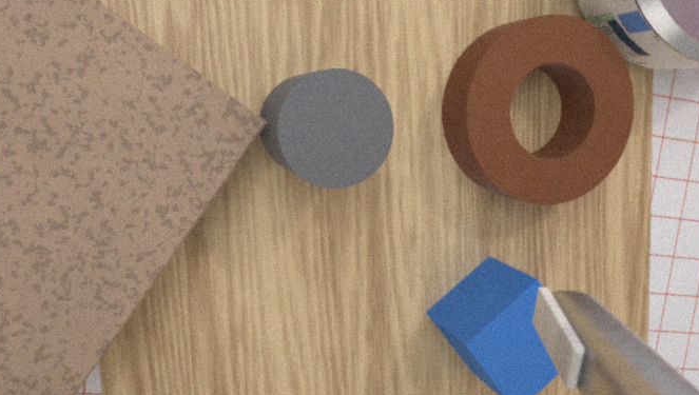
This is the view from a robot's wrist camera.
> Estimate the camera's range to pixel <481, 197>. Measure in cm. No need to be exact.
23 centimeters.
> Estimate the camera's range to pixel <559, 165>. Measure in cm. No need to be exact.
21 centimeters.
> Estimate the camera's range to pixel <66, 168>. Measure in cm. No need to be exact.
16 centimeters.
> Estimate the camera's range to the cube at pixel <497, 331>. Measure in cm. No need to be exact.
20 centimeters.
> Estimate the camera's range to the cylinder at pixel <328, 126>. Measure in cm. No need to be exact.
17 centimeters.
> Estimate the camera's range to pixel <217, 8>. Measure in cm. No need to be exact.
19 centimeters.
